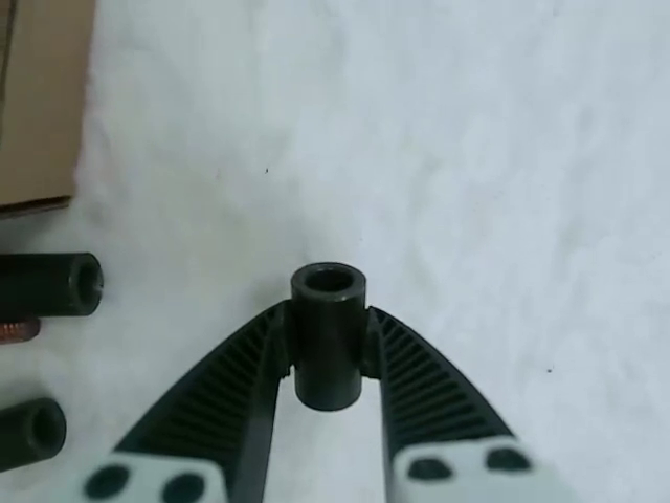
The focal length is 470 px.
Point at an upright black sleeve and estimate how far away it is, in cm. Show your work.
Pixel: (327, 333)
Edge pixels: (328, 262), (335, 409)
Size in the image = sqrt((335 - 328)^2 + (409 - 262)^2) = 147 px
Actual size: about 3.9 cm
Distance from the camera = focal length * actual size / size in the image = 470 * 3.9 / 147 = 12.5 cm
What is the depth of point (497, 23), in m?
0.128
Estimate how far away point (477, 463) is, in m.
0.076
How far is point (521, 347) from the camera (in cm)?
14.7
